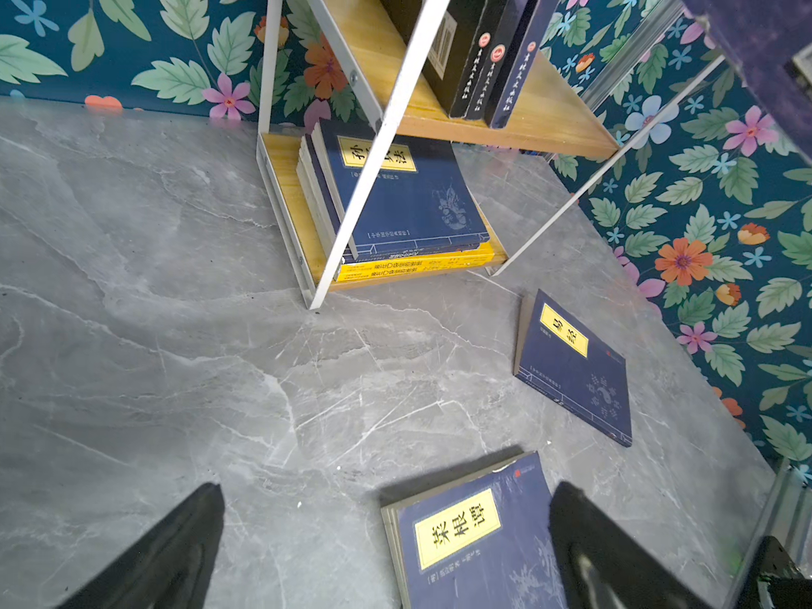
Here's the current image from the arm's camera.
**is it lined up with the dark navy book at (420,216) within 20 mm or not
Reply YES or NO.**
NO

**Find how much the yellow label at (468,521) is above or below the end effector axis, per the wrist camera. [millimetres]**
down: 205 mm

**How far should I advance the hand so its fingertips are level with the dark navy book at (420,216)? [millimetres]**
about 295 mm

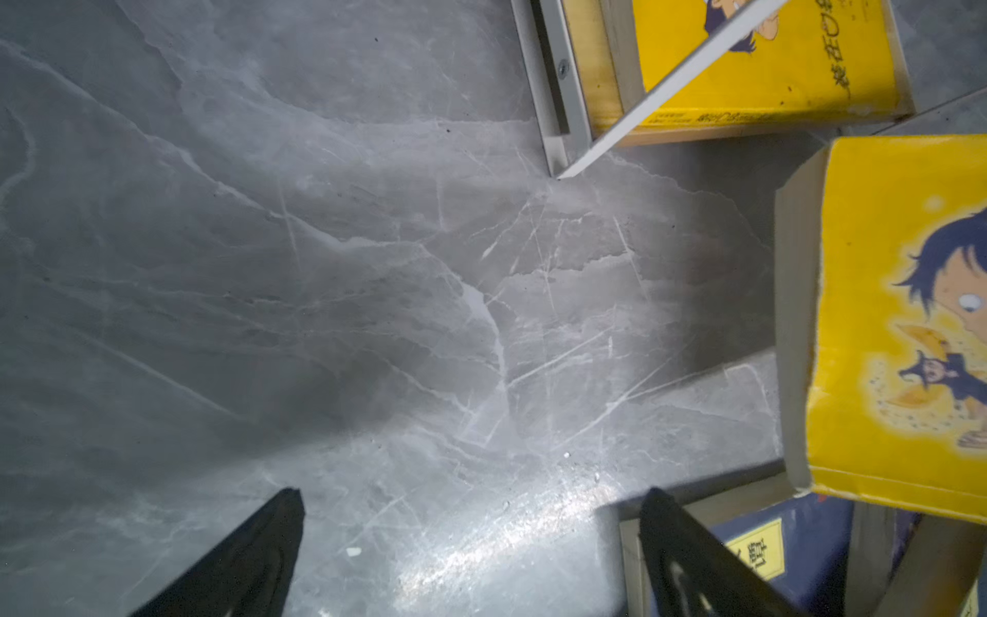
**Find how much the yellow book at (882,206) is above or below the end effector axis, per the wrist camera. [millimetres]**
up: 61 mm

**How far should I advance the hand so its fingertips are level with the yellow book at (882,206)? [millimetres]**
about 77 mm

